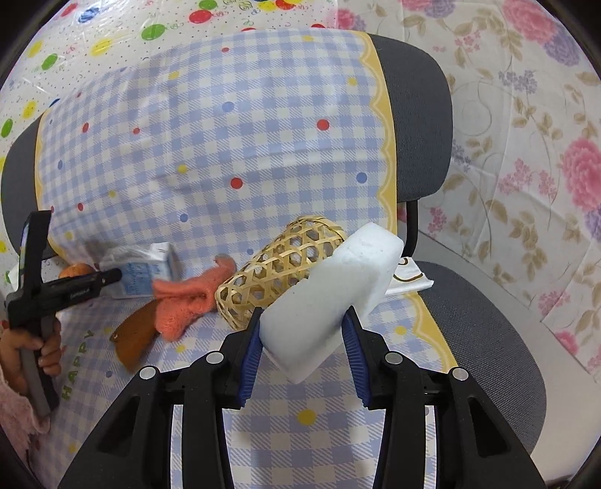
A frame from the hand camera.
Question: Find the distance between the white foam block at (331, 297) and the camera. Measure in mm. Roughly is fine. Answer in JSON.
Answer: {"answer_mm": 112}

Question: I need the actual distance from the chair seat at (488, 339) to the white foam block at (331, 297), not the on-screen one. Measure in mm. Roughly is fine. Answer in JSON.
Answer: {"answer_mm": 223}

Question: Where along the depth axis is the chair seat at (488, 339), counting from the camera? Measure in mm. Roughly is fine. Answer in JSON.
Answer: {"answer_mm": 187}

Question: From this vantage point, how far off is the woven basket at (278, 271)? Measure in mm. Roughly is fine. Answer in JSON.
Answer: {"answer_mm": 201}

Question: does the surface at (123, 268) exceed 140mm in distance from the camera
Answer in JSON.
Answer: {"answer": true}

Question: For this image, determine the depth of the surface at (168, 237). Measure in mm. Roughly is fine. Answer in JSON.
Answer: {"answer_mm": 286}

Question: Straight-line distance, the surface at (414, 132) to the woven basket at (278, 271)? Measure in mm. Roughly is fine. Answer in JSON.
Answer: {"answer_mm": 261}

